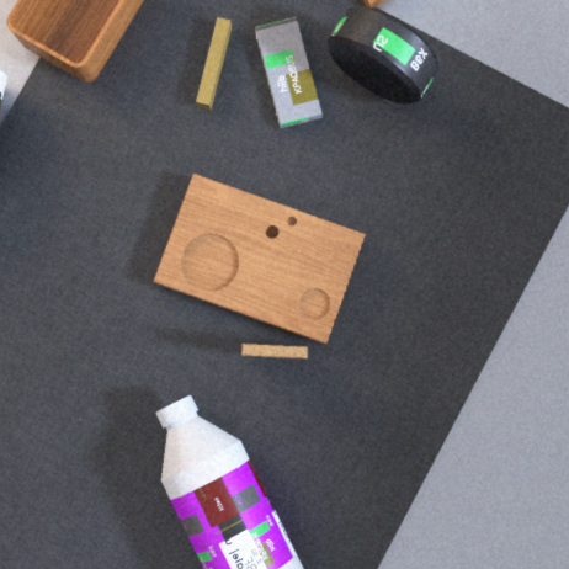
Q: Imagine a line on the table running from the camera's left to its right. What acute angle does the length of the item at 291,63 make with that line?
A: 76 deg
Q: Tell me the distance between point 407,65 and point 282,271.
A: 18.3cm
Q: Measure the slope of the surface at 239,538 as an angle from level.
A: 8 deg
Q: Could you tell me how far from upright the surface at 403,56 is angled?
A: 67 deg
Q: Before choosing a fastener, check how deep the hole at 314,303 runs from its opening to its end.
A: 0.3cm
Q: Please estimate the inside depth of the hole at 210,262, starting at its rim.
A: 0.4cm
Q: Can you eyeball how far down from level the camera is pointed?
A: 85 deg
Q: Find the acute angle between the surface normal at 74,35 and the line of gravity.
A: 0 deg
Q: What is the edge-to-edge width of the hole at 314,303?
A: 2.5cm
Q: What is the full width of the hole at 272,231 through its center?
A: 1.1cm
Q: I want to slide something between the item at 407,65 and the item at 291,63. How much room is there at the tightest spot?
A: 2.1cm
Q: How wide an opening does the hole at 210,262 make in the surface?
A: 4.6cm
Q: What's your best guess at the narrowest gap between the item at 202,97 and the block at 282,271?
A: 5.8cm
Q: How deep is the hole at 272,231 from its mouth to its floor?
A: 1.0cm
